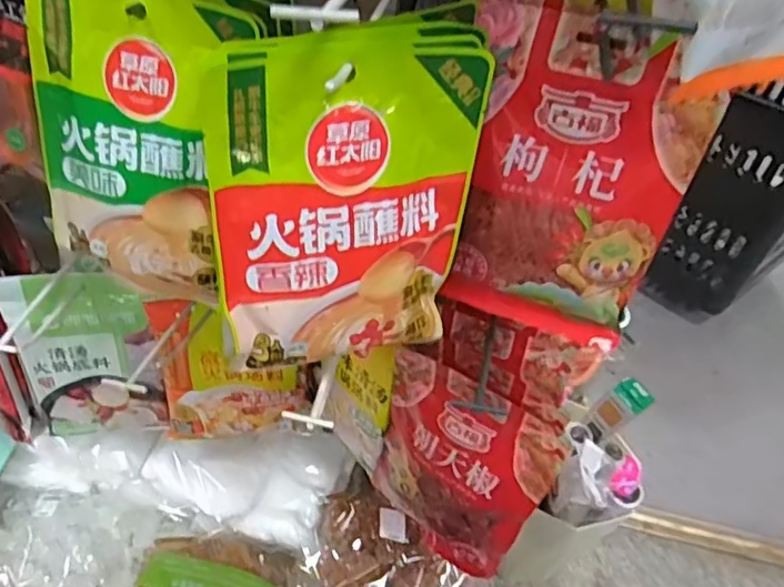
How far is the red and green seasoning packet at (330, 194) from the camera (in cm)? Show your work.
Opposite edges: (340, 26), (338, 355)
Actual size ≈ 20.2 cm
Size in pixels = sqrt((340 - 338)^2 + (355 - 26)^2) = 329 px
Focal length ≈ 650 px
Depth = focal length * actual size / size in pixels = 650 * 20.2 / 329 = 39.9 cm
